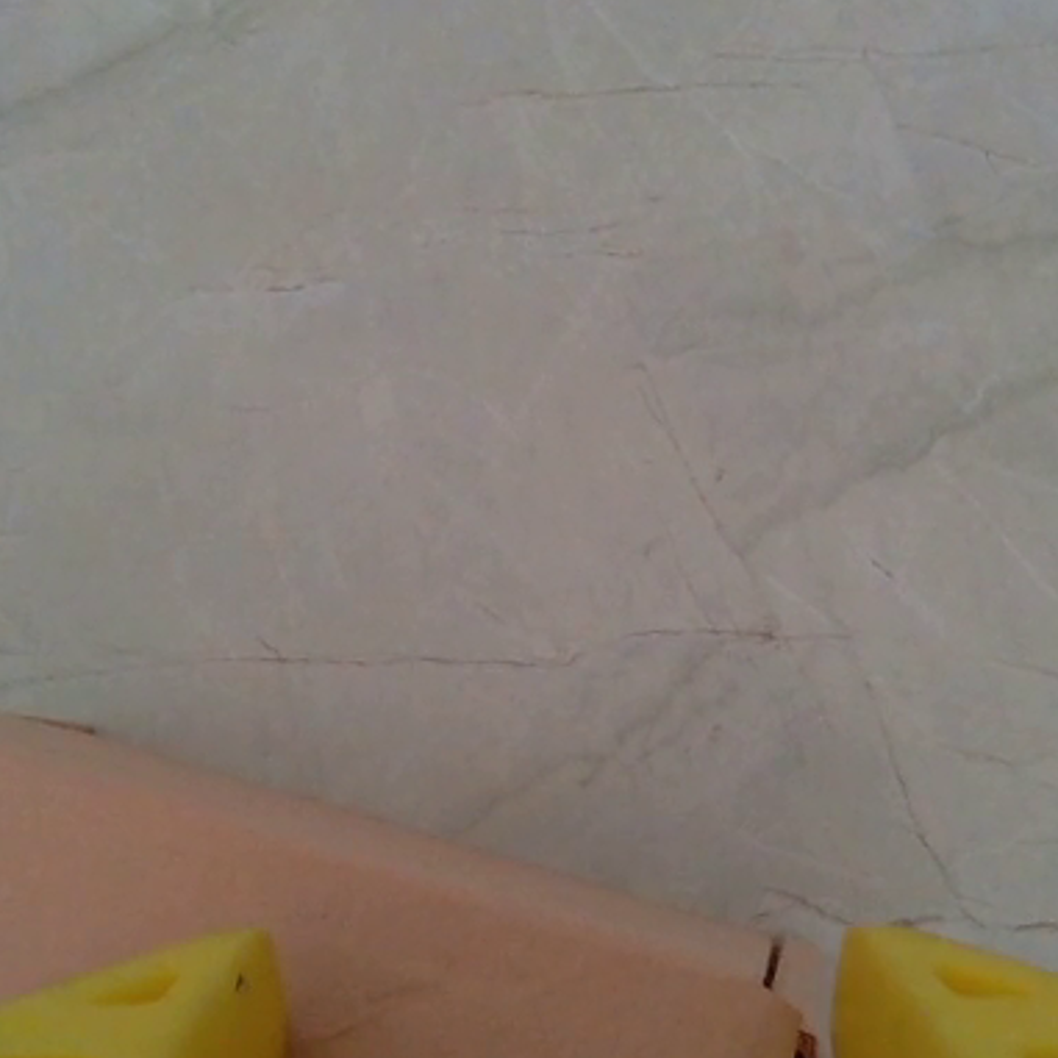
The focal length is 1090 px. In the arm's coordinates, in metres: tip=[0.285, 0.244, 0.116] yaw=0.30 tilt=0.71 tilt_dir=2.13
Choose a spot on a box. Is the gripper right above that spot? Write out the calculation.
Box: at (531, 1051)
Going straight down, the gripper lands at: (561, 984)
Offset right in the image ≈ -0.003 m
Offset up in the image ≈ -0.005 m
Image right, in the arm's axes = (cos(yaw), sin(yaw)) = (cos(0.30), sin(0.30)) = (0.955, 0.296)
Image up, in the arm's axes = (-sin(yaw), cos(yaw)) = (-0.296, 0.955)
Move = offset right * image right + offset up * image up = -0.003 * (0.955, 0.296) + (-0.005) * (-0.296, 0.955) = (-0.001, -0.006) m
Target = tip + move = (0.285, 0.244) + (-0.001, -0.006) = (0.284, 0.238) m
Length of the move = sqrt((-0.001)^2 + (-0.006)^2) = 0.006 m
Lined up (within 0.02 m)? 0.006 < 0.02, so yes
